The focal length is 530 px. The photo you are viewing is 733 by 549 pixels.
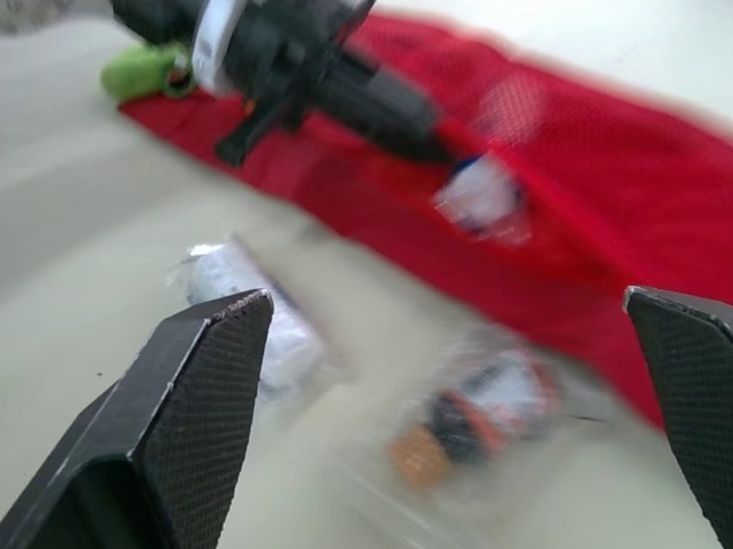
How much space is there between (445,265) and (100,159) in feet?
0.71

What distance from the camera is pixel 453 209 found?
0.24 m

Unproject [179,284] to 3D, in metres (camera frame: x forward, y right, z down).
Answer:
(0.252, -0.088, 0.005)

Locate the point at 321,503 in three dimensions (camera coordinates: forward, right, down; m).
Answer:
(0.184, -0.016, 0.080)

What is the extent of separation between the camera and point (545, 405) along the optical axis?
188mm

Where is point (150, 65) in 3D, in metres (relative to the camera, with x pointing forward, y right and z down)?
(0.349, -0.140, -0.136)

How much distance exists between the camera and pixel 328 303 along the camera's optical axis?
0.779 ft

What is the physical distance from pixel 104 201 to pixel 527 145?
0.23 m

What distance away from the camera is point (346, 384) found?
0.21 meters

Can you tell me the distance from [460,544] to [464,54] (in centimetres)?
26.3

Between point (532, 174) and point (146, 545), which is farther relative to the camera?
point (532, 174)

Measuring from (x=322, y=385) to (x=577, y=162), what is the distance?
0.543 feet

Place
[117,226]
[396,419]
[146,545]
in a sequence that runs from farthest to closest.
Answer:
[117,226], [396,419], [146,545]

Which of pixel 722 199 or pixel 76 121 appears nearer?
pixel 722 199

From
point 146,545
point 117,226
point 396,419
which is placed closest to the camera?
point 146,545

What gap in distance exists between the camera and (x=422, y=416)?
200 millimetres

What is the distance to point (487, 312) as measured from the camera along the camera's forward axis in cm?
22.2

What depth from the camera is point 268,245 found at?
0.26m

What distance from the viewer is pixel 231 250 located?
23.6 centimetres

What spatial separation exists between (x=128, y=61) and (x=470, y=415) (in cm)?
31.5

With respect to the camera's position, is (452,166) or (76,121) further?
(76,121)

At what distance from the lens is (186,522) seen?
0.215ft
